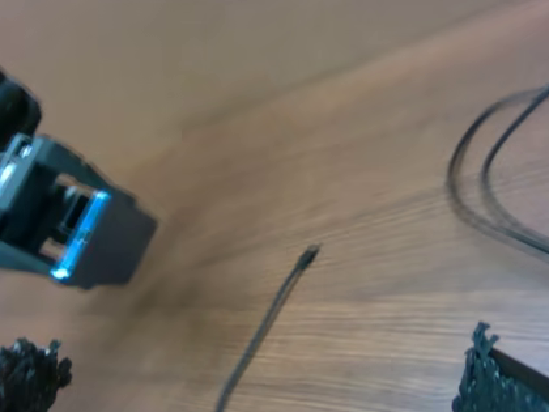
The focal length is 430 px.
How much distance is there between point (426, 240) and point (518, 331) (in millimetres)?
107

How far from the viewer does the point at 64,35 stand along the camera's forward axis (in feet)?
2.285

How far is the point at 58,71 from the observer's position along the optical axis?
75.8cm

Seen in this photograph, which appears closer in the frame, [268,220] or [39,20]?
[268,220]

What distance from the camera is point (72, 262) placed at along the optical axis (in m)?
0.285

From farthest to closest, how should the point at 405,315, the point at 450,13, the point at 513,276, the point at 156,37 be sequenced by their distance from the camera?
the point at 156,37, the point at 450,13, the point at 405,315, the point at 513,276

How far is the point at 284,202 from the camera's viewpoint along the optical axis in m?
0.518

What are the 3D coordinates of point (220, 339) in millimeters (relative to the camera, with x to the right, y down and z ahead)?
(-56, 138, 437)

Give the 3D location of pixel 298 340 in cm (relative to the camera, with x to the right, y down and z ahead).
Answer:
(2.2, 12.3, 38.6)

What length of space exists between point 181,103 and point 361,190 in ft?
1.402

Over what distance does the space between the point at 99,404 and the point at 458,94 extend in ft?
1.741

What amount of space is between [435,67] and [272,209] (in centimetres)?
26.3

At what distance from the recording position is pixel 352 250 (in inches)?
16.43

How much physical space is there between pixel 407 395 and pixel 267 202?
288 mm

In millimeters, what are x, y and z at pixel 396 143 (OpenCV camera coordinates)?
(136, -70, 476)

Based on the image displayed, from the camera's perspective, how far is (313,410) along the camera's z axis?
0.340 metres

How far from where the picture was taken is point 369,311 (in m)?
0.367

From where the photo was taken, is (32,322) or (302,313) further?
(32,322)

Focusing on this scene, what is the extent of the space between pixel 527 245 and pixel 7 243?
418 mm

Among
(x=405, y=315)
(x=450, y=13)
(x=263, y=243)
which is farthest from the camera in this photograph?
(x=450, y=13)

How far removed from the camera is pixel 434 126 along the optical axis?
0.461 m

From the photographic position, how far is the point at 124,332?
52.7 centimetres
